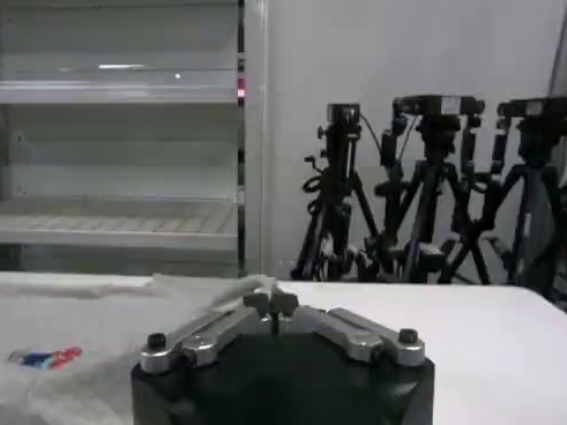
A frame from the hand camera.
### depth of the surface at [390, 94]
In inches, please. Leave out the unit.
56.2

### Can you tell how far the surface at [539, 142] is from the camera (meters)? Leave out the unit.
1.040

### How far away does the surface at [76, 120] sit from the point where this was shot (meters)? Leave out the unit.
1.285

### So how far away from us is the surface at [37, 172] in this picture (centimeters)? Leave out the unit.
132.5

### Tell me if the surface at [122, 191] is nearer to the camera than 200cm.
Yes.

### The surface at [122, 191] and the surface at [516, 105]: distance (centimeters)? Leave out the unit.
126.9

